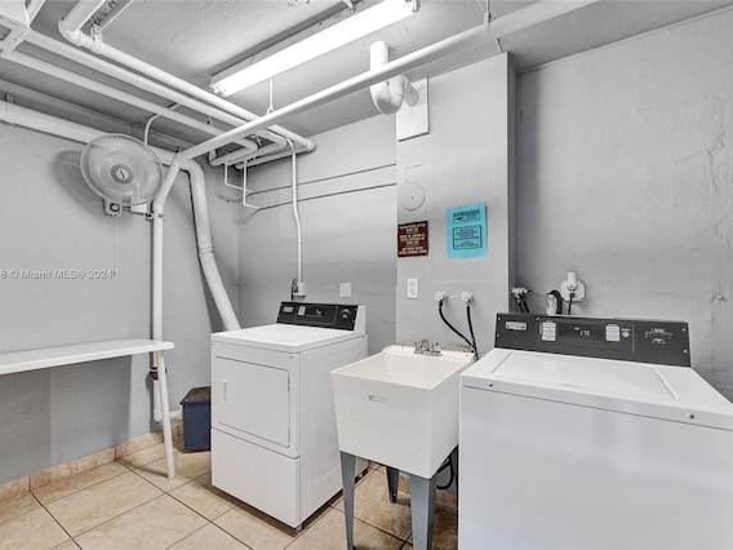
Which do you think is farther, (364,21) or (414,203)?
(414,203)

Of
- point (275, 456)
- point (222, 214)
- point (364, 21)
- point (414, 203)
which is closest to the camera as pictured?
point (364, 21)

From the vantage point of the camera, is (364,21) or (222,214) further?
(222,214)

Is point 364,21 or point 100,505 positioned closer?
point 364,21

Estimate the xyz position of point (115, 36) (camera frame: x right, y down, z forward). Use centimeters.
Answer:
(-126, -119, 175)

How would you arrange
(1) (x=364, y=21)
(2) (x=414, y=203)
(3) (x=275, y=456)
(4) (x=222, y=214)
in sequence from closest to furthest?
(1) (x=364, y=21) → (3) (x=275, y=456) → (2) (x=414, y=203) → (4) (x=222, y=214)

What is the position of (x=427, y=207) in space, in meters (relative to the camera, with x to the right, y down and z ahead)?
(0.37, -0.41, 2.16)

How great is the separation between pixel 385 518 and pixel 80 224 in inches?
107

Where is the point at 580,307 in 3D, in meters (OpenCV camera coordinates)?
(1.10, 0.17, 1.85)

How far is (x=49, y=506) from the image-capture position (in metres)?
2.01

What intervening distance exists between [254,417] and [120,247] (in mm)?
1734

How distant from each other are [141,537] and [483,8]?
3.03 m

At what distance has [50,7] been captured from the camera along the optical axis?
1.53 meters

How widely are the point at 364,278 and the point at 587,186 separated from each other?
4.99 feet

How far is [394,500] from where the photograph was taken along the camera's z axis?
6.75 ft

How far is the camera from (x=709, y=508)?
92cm

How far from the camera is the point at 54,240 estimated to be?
7.59 feet

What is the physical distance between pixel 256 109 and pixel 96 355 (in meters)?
1.90

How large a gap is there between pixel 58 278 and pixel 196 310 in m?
1.03

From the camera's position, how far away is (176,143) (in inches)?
120

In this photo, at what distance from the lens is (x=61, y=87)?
2.17 meters

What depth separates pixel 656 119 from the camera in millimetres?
1708

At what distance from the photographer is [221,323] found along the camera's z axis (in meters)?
3.35
